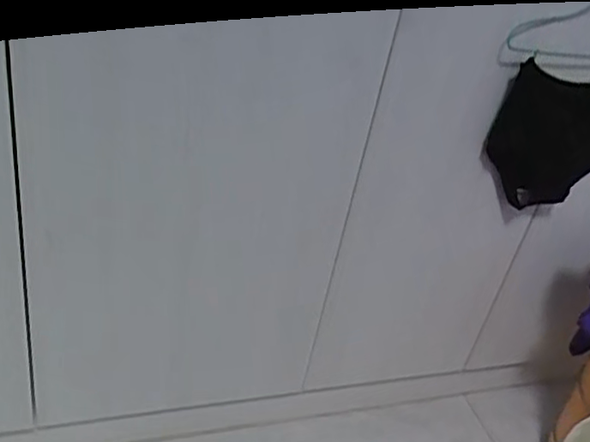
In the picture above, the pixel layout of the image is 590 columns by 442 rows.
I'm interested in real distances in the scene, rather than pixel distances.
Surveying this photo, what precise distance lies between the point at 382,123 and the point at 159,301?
0.561m

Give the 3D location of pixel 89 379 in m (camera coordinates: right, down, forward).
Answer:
(-0.421, 0.326, 1.322)

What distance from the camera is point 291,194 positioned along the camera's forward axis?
35.31 inches

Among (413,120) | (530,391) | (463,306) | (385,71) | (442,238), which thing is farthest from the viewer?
(530,391)

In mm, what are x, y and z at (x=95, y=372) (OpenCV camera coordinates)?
(-405, 308, 1311)

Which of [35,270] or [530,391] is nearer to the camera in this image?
[35,270]

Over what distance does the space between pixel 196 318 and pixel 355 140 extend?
1.691 feet

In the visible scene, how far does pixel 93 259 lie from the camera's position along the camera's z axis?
3.484 ft

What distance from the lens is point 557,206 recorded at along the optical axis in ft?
3.611

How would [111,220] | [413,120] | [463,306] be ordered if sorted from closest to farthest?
[413,120], [111,220], [463,306]

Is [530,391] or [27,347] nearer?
[27,347]

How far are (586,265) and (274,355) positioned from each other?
0.670 meters

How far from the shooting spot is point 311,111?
0.668m

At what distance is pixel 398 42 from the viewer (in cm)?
76.4

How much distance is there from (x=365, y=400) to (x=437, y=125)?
2.591 feet

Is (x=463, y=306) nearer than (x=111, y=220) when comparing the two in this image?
No

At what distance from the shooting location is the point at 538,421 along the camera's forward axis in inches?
61.76

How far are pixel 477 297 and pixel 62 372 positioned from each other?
2.774 ft

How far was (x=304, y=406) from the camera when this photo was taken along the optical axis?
1.405 metres

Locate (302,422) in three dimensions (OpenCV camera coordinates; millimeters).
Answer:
(17, 452, 1422)

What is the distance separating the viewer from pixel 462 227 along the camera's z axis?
1.101m

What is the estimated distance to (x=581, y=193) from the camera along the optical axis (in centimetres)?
109.8

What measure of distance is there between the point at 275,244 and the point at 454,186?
305mm
